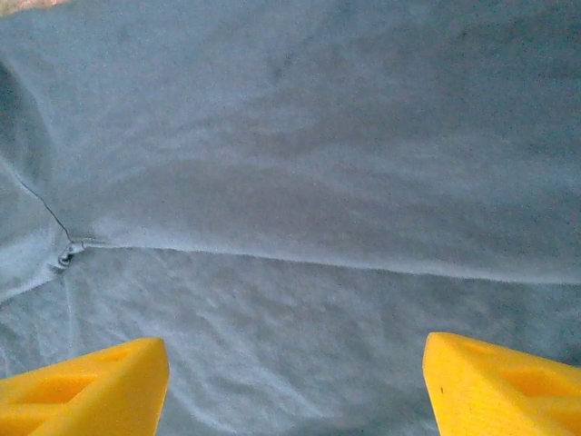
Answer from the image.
The nearer to the camera, of the surface at [384, 91] and the surface at [201, 34], is the surface at [384, 91].
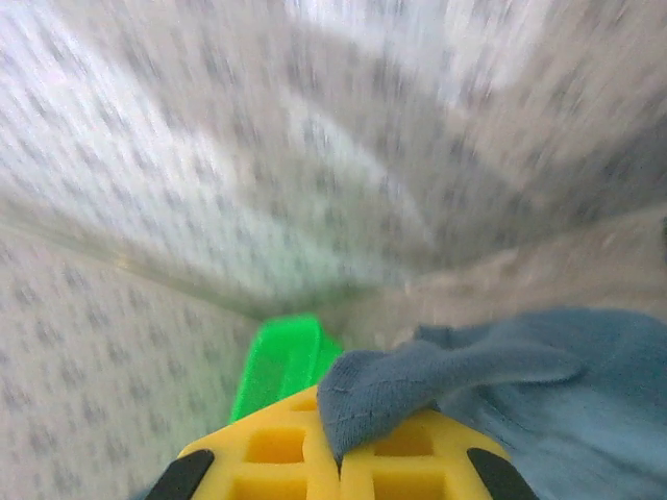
The nearer to the camera, of the surface at [501, 17] and the surface at [260, 389], is the surface at [501, 17].
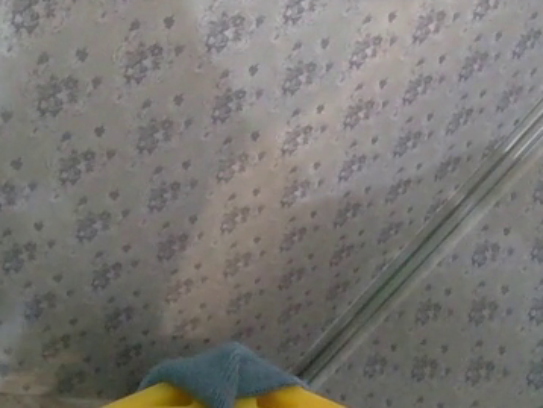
The nearer to the camera, of the surface at [449, 21] and the surface at [299, 244], is the surface at [449, 21].
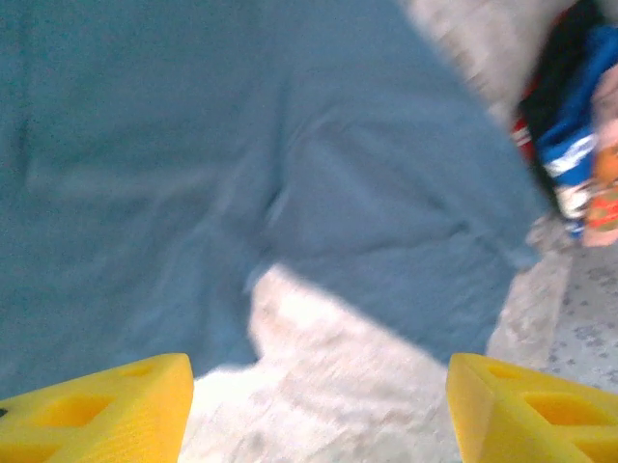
The nearer to the camera, of the surface at [453, 146] and the surface at [197, 217], is the surface at [197, 217].
